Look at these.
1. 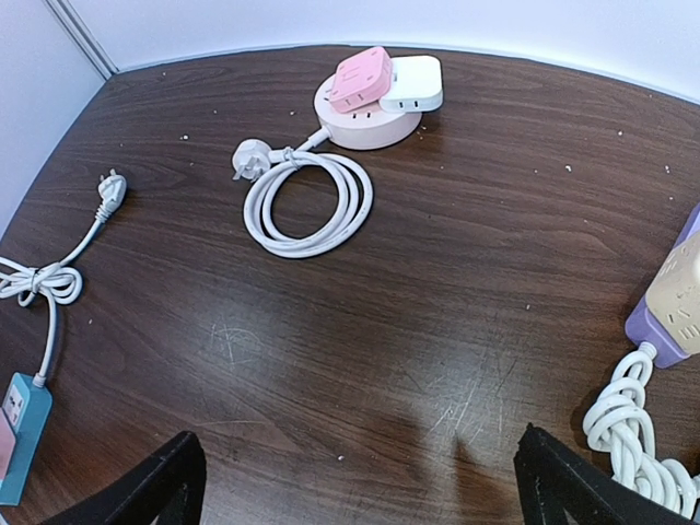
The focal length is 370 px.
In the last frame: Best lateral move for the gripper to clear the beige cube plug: left.
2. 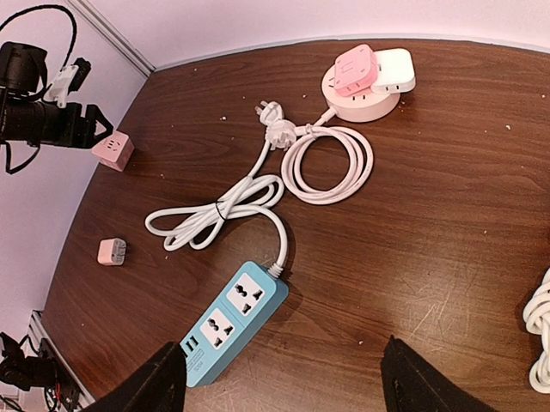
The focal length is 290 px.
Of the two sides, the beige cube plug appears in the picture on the left.
